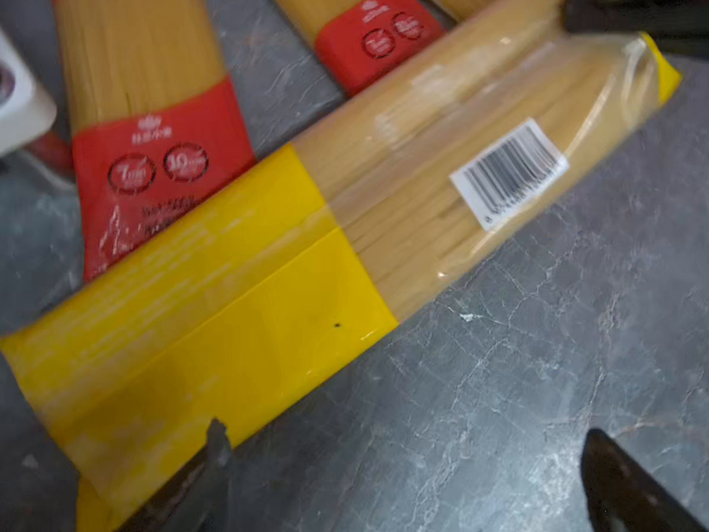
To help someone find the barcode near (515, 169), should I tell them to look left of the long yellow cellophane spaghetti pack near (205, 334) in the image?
no
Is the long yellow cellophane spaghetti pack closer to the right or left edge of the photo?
left
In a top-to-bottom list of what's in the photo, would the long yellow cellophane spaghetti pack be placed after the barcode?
yes
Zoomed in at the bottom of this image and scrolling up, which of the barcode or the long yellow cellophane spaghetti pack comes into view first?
the long yellow cellophane spaghetti pack
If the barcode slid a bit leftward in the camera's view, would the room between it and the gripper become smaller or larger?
smaller
